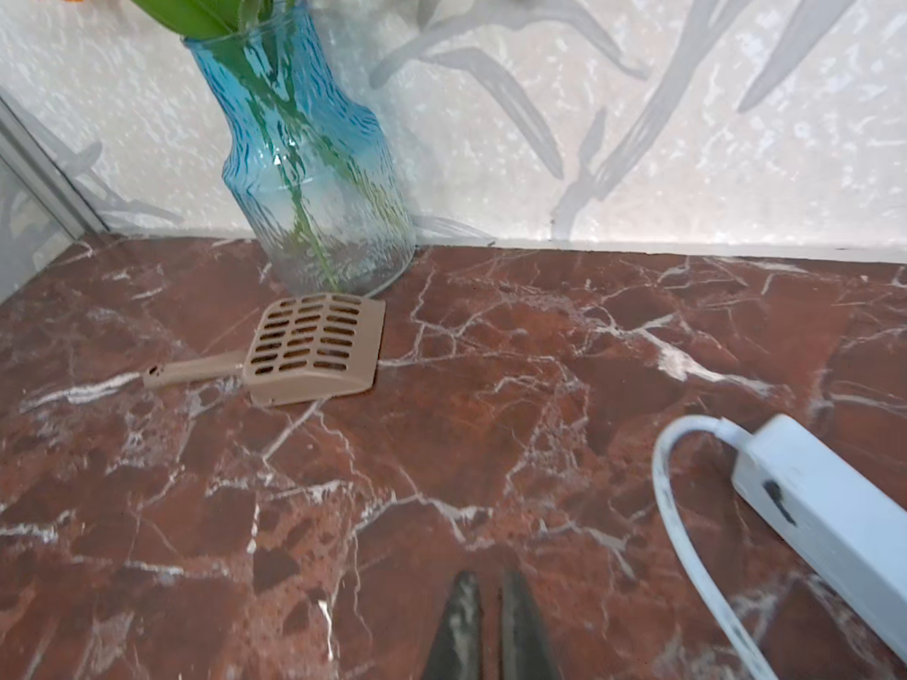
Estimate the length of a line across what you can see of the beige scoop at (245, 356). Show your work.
True size: about 19.1 cm
Edges: (150, 368), (381, 339)
Size in pixels = sqrt((381 - 150)^2 + (368 - 339)^2) = 233 px
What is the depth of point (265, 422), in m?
0.348
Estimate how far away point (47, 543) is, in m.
0.315
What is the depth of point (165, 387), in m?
0.391
